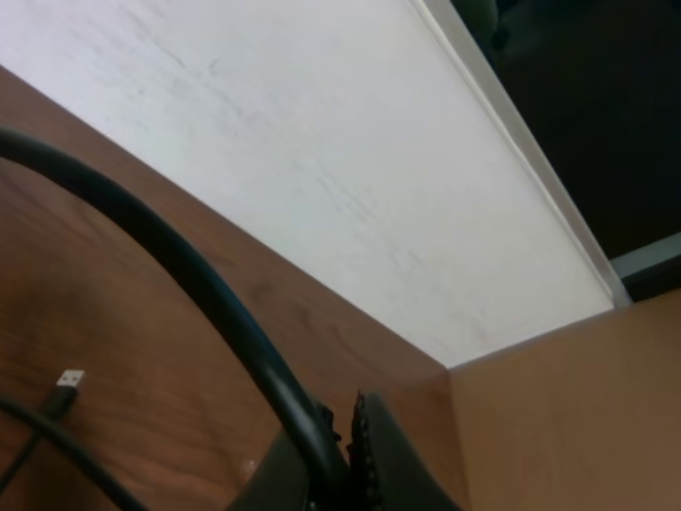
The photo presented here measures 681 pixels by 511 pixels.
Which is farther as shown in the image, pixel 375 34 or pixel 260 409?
pixel 260 409

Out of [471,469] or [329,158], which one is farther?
[471,469]

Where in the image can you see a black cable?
(166, 243)

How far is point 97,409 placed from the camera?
39.5 cm

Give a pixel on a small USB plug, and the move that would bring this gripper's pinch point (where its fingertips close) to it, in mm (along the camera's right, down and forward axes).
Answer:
[68, 382], offset (-228, 73, 290)

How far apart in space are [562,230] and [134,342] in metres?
0.600

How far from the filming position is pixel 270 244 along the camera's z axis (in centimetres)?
68.9

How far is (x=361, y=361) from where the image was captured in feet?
2.498

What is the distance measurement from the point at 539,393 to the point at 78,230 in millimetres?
815

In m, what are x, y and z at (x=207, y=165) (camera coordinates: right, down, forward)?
(-0.164, -0.111, 0.569)

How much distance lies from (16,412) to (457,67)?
1.666ft

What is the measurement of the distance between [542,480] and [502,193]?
1.709ft

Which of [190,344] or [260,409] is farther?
[260,409]

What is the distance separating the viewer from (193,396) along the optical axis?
477 mm

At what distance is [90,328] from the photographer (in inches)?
16.56

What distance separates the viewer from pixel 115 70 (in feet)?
1.546

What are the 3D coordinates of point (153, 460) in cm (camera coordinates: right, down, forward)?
(-16.9, 18.6, 41.5)

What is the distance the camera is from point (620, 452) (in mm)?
740

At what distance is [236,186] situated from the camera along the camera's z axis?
0.598 m
